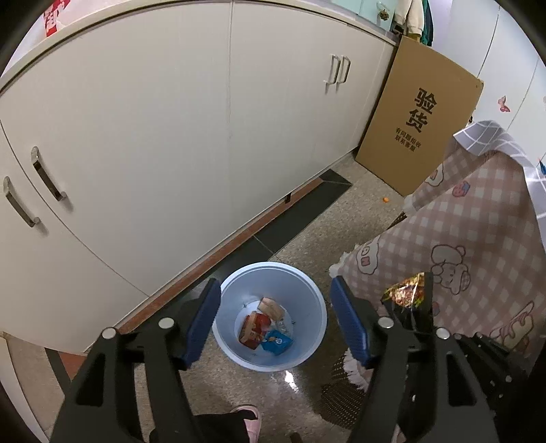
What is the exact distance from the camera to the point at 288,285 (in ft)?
1.73

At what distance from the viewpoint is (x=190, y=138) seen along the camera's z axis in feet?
1.13

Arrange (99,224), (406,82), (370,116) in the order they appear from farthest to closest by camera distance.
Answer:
(370,116)
(406,82)
(99,224)

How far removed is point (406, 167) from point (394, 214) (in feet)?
0.90

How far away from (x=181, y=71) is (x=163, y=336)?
0.34 m

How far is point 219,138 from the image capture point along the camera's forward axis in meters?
0.40

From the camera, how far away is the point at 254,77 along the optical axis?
1.121 feet

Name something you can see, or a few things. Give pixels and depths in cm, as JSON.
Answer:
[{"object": "blue bin", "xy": [271, 313], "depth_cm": 64.4}]

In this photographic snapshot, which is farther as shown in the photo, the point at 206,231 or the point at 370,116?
the point at 370,116

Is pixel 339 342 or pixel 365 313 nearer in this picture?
pixel 365 313

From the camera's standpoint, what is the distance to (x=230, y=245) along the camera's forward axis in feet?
2.55

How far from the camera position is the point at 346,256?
40.3 cm

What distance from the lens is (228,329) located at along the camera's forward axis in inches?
20.29

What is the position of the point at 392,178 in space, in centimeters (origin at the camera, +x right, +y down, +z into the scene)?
(68.0, -29.0, 105.3)

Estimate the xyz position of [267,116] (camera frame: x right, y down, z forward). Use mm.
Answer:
(-18, -268, 454)

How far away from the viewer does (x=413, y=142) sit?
83.8 centimetres

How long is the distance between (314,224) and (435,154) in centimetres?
73.6

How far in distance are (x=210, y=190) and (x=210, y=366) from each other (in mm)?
535
